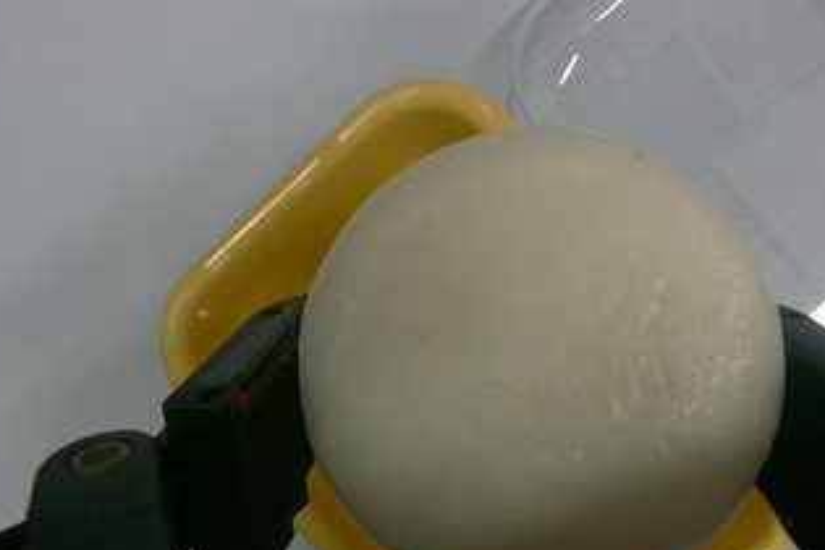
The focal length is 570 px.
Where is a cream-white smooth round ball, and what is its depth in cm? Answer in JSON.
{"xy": [543, 347], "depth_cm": 6.7}
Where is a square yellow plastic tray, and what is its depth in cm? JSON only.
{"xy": [257, 268], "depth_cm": 13.2}
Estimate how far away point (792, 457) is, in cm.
7.9
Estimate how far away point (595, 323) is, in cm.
6.7
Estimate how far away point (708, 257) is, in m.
0.070
